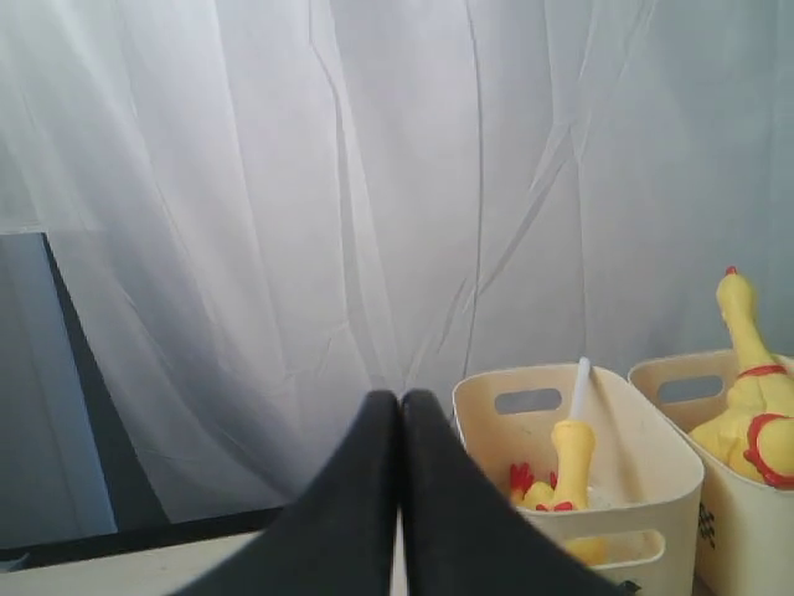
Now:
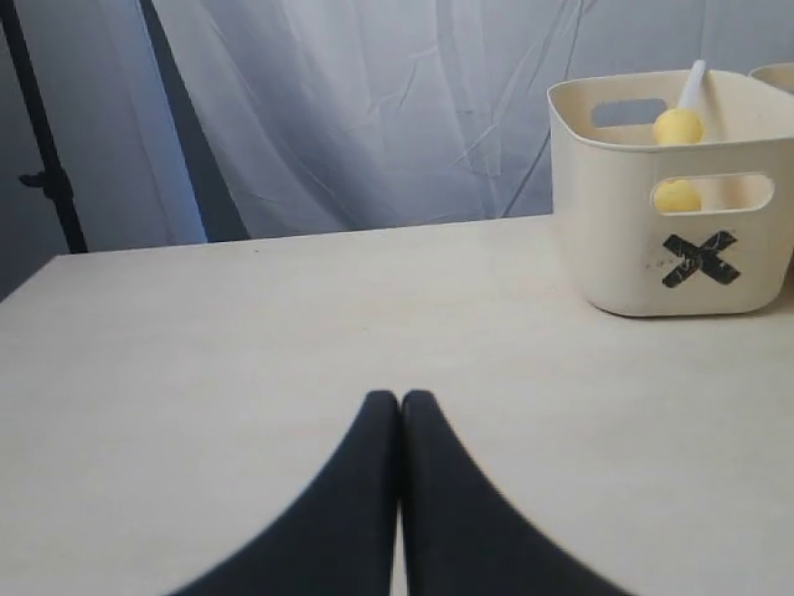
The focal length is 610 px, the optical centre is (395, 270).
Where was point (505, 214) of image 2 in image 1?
hidden
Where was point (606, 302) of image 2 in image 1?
out of view
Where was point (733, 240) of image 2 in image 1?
[638, 587]
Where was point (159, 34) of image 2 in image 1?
[70, 310]
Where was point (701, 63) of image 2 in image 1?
[586, 361]
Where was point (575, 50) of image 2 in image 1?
[475, 324]
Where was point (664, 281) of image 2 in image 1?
out of view
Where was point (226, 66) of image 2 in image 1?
[139, 339]
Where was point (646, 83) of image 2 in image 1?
[541, 375]
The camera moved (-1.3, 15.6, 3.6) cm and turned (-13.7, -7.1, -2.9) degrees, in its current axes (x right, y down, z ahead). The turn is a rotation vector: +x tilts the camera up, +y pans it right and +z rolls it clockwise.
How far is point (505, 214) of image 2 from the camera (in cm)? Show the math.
Match in image 1: hidden, so can't triangulate
Depth by eye: about 87.8 cm
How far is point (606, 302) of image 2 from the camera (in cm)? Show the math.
Match in image 1: out of view, so can't triangulate
Depth by eye: about 50.2 cm
